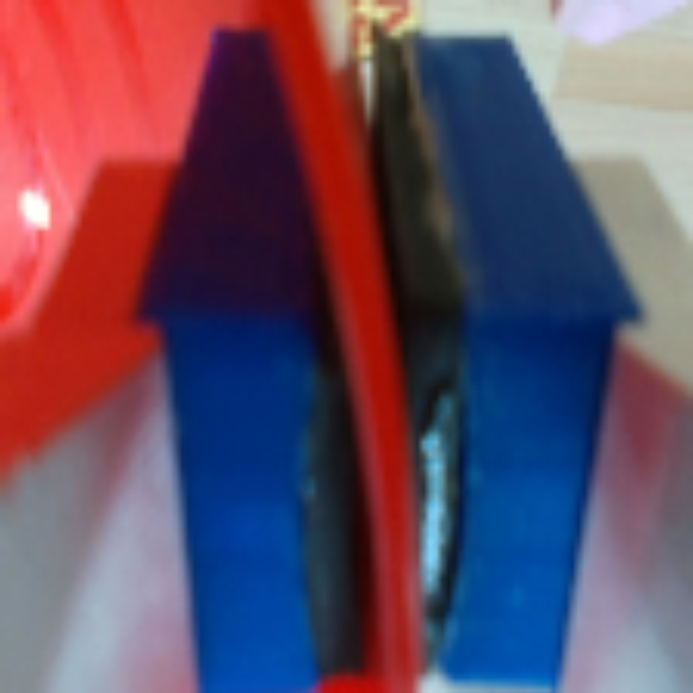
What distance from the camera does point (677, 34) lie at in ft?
1.376

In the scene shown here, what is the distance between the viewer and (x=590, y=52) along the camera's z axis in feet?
1.364

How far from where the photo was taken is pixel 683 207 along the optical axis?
48.5 centimetres

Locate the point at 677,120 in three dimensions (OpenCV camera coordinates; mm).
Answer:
(192, -98, 448)

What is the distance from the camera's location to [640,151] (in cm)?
45.6

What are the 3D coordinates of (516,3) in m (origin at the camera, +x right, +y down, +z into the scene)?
(0.088, -0.133, 0.397)

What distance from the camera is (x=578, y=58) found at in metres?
0.418

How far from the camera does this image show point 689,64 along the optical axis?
43.0 centimetres

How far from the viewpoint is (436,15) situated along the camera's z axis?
1.317 feet

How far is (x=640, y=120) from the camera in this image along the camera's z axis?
17.56 inches

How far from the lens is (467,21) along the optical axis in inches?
15.85

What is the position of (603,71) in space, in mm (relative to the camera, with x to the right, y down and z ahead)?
(141, -113, 423)

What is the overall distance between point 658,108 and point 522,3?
10.3 cm
